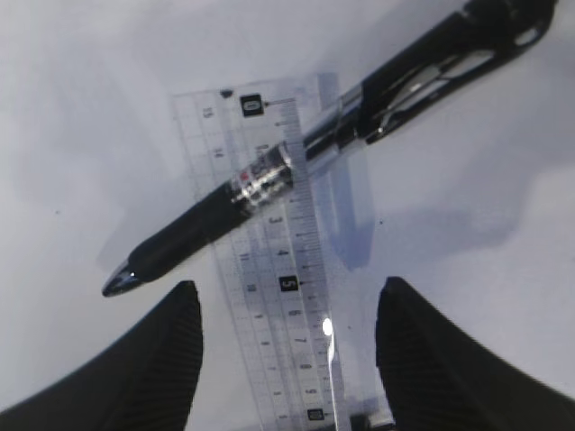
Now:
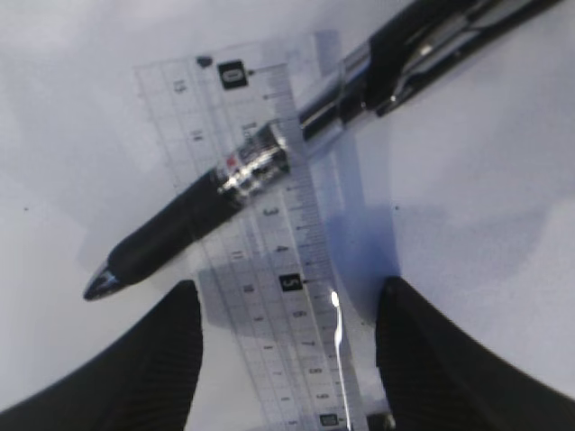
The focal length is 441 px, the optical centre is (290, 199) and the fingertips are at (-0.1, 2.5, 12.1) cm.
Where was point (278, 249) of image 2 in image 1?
[280, 253]
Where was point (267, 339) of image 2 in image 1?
[264, 336]
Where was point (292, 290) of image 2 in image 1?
[290, 290]
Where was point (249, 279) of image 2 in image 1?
[252, 279]
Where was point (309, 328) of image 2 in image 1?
[302, 326]
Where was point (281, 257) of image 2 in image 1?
[282, 260]
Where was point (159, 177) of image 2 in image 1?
[183, 186]
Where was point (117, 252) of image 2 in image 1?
[137, 253]
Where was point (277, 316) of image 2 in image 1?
[275, 314]
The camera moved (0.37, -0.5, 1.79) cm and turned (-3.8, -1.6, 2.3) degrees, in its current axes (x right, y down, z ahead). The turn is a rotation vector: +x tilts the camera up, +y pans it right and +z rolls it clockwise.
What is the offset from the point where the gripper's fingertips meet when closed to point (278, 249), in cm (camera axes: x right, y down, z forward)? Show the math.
In image 1: (280, 253)
Lens distortion: small
Corrected for the turn = (280, 253) rotated by (3.8, 1.6, -2.3) degrees = (294, 224)
Shift in y = 224 - 249 = -25 px
Pixels from centre = 224 - 199 = 25 px
Depth = (focal length * move down - pixels from centre * move ahead) / shift = (441 * (-0.5) - 25 * 1.79) / (-25) = (-220.5 - 44.75) / (-25) = -265.25 / (-25) = 10.6 cm
Right of the camera = (x - centre x) * depth / focal length = (278 - 290) * 10.6 / 441 = -0.3 cm
Down from the camera = (y - centre y) * depth / focal length = (249 - 199) * 10.6 / 441 = 1.2 cm
Offset = (right, down, depth) - fingertips = (-0.3, 1.2, 10.6) - (-0.1, 2.5, 12.1) = (-0.2, -1.3, -1.5) cm
Is that point where the fingertips would close? no
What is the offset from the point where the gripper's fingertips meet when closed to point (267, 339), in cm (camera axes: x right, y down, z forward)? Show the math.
In image 1: (264, 336)
Lens distortion: small
Corrected for the turn = (264, 336) rotated by (3.8, 1.6, -2.3) degrees = (282, 305)
Shift in y = 305 - 339 = -34 px
Pixels from centre = 305 - 199 = 106 px
Depth = (focal length * move down - pixels from centre * move ahead) / shift = (441 * (-0.5) - 106 * 1.79) / (-34) = (-220.5 - 189.74) / (-34) = -410.24 / (-34) = 12.1 cm
Right of the camera = (x - centre x) * depth / focal length = (267 - 290) * 12.1 / 441 = -0.6 cm
Down from the camera = (y - centre y) * depth / focal length = (339 - 199) * 12.1 / 441 = 3.8 cm
Offset = (right, down, depth) - fingertips = (-0.6, 3.8, 12.1) - (-0.1, 2.5, 12.1) = (-0.5, 1.3, 0.0) cm
Is that point where the fingertips would close? maybe
